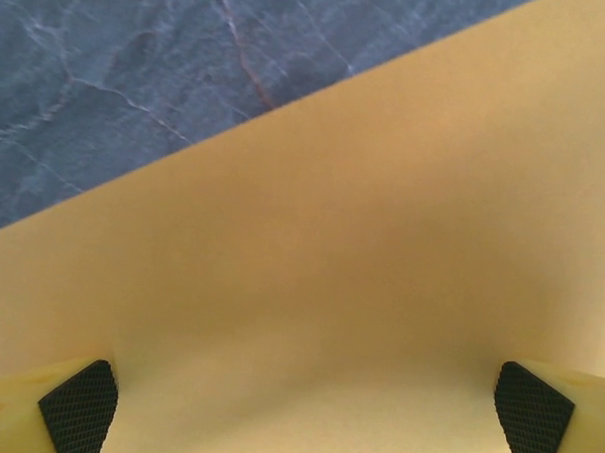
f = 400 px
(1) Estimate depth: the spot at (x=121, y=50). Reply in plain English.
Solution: Maybe 3 inches.
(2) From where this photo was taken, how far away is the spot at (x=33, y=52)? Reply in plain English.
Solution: I'd say 3 inches.
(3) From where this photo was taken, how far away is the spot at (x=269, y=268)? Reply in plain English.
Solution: 3 inches or so.
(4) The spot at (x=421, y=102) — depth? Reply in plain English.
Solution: Roughly 3 inches from the viewpoint.
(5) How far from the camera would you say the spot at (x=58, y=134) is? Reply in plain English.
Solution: 3 inches from the camera.
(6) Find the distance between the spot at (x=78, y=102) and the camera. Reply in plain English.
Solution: About 3 inches.
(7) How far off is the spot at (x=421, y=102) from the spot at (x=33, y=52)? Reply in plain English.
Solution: Roughly 3 inches.
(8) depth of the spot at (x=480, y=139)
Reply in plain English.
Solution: It's 3 inches away.
